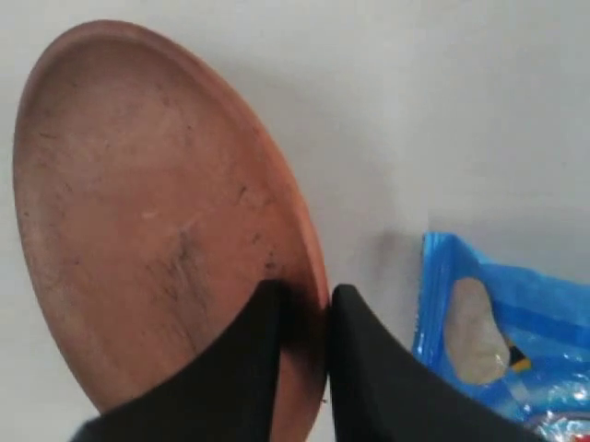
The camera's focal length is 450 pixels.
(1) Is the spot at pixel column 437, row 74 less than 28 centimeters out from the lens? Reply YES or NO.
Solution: YES
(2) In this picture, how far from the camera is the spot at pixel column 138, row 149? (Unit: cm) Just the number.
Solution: 13.7
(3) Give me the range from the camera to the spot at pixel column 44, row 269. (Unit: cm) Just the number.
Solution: 17.3
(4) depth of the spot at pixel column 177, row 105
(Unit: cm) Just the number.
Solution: 12.4
